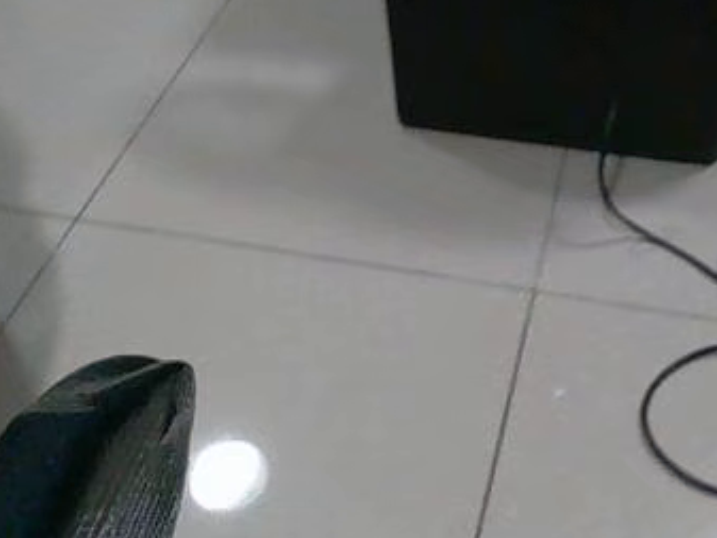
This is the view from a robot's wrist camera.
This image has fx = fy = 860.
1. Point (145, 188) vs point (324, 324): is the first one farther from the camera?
Yep
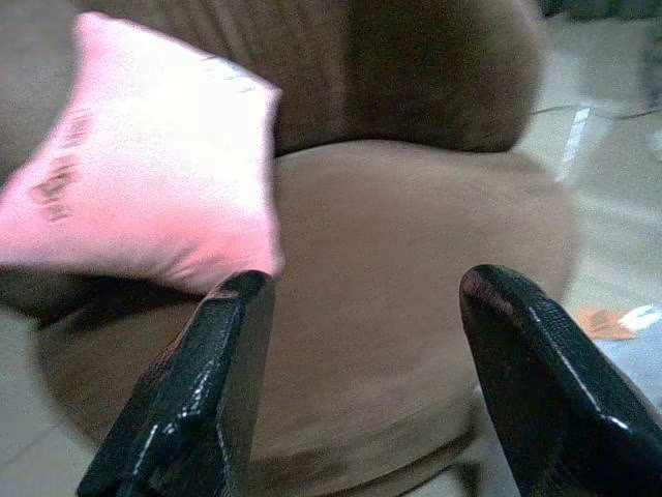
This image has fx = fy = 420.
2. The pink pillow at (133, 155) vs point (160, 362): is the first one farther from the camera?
Yep
